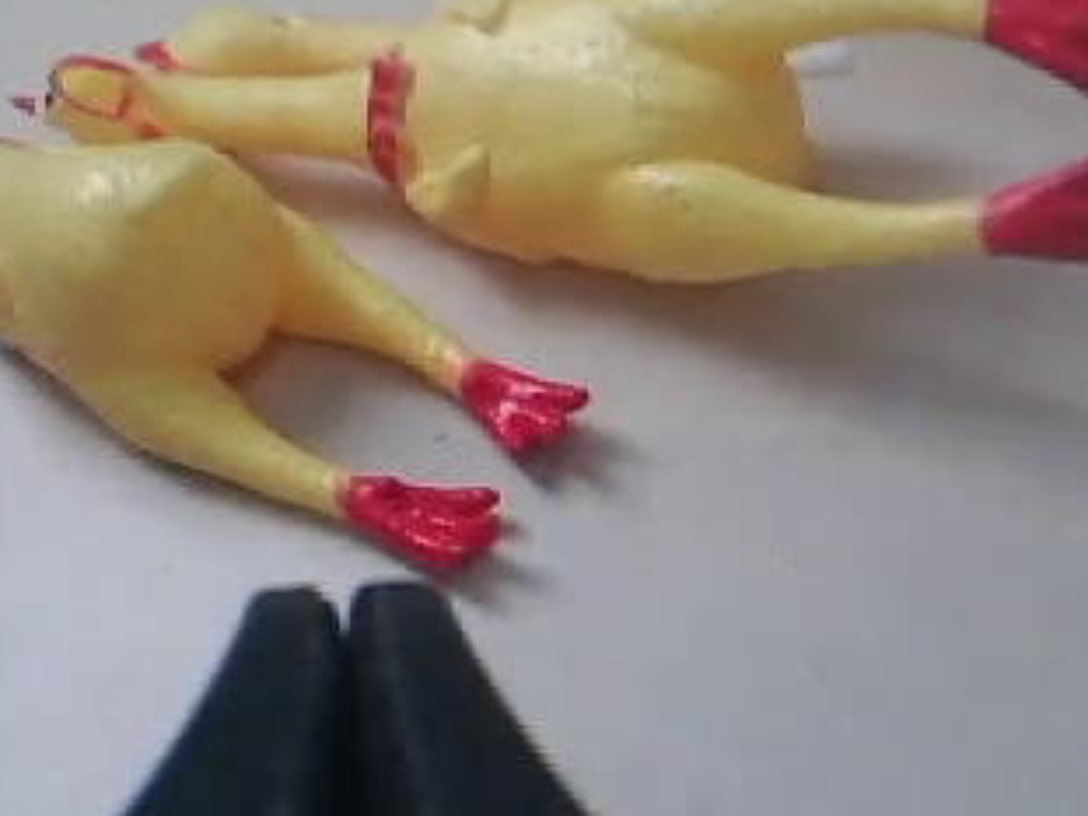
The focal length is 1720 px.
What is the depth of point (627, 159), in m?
0.472
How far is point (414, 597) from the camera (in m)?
0.110
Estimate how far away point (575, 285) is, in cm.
52.6
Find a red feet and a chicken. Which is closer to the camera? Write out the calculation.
Red feet: at (1068, 215), depth ≈ 40.5 cm
Chicken: at (134, 271), depth ≈ 48.9 cm
Comparison: 40.5 < 48.9
Answer: red feet
